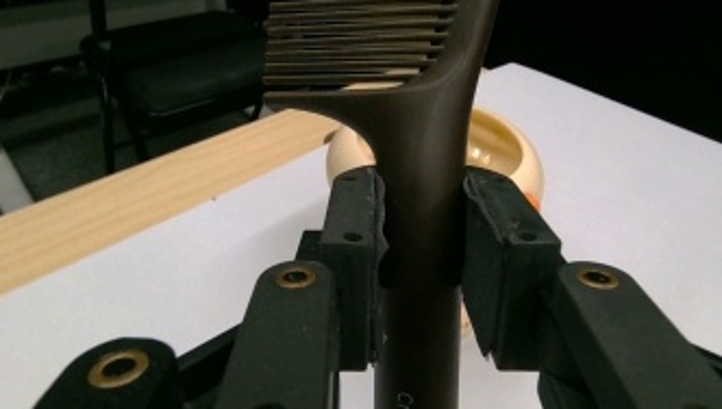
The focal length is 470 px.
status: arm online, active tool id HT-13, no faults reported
Prompt: Verify: point 477,403 has smaller depth from the camera than point 25,77. Write 1 for yes and 0 for no.
Response: 1

Prompt: I wonder if point 325,88 is further away from the camera than point 344,288. Write 1 for yes and 0 for no.
Response: 1

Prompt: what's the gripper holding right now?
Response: a dark comb, by its handle

Prompt: Relative to the camera, is the dark comb seen at 420,109 nearer than point 514,166? Write 1 for yes and 0 for no.
Response: 1

Prompt: Which is nearer to us in this shot, point 470,55 or point 249,57?
Response: point 470,55

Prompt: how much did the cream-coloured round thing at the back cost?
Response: i can't tell its price from a photo.

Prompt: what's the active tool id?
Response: HT-13

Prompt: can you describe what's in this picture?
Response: a black gripper holds a dark comb upright over a white surface, with a cream-coloured rounded bowl or cup behind it and a dark chair in the background.

